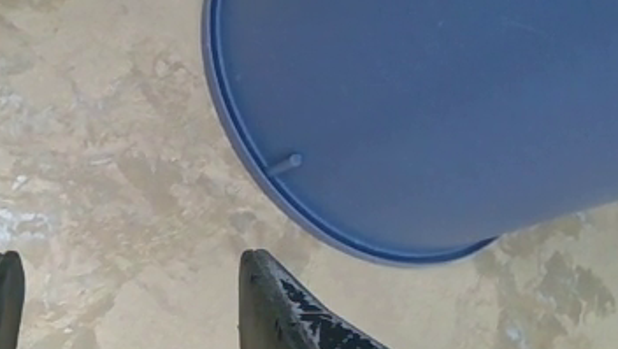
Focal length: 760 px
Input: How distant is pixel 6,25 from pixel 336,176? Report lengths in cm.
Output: 18.1 centimeters
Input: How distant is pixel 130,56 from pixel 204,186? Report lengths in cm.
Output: 7.9 centimeters
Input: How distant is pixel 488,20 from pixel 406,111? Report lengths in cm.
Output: 6.0 centimeters
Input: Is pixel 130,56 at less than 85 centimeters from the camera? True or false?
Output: true
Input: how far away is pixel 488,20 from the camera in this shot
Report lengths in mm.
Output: 283 millimeters
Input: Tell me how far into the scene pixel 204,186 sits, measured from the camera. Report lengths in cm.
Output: 39.3 centimeters
